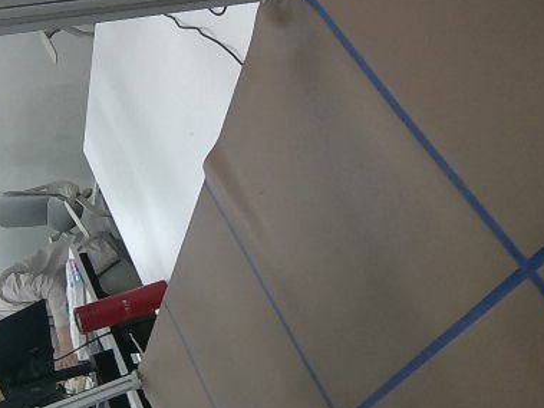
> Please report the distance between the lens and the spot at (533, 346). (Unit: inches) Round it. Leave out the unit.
22
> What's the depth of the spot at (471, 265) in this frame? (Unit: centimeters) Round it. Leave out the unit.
59
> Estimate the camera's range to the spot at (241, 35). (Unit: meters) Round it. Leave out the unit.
1.01
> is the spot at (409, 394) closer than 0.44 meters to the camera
no
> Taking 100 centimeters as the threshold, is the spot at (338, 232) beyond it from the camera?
no
